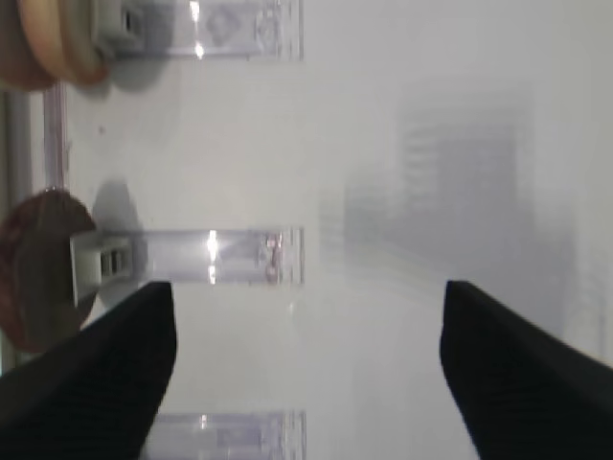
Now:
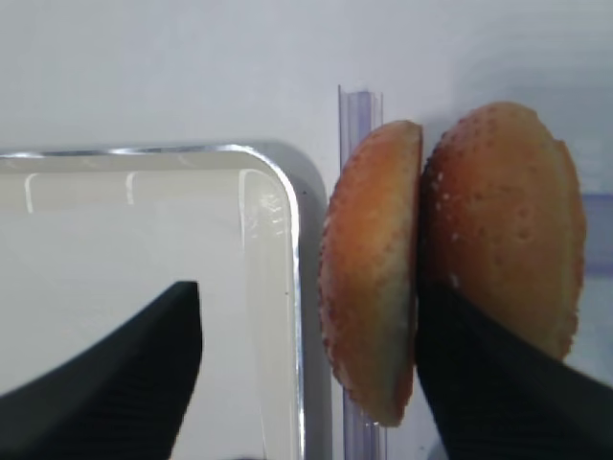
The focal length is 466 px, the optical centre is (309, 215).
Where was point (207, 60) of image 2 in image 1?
out of view
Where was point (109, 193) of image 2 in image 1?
out of view
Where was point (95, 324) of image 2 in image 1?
out of view
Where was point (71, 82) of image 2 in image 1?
out of view
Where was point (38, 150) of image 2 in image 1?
out of view
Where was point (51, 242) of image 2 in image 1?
out of view
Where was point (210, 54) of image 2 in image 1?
out of view
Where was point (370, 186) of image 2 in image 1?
out of view
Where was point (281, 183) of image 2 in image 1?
out of view
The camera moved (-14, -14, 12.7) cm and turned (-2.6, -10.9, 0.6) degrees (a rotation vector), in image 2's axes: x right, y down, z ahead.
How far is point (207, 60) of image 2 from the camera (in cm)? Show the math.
In image 1: out of view, so can't triangulate
Estimated depth ≈ 22.4 cm
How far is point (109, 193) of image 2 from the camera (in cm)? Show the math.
In image 1: out of view, so can't triangulate
Estimated depth ≈ 24.2 cm
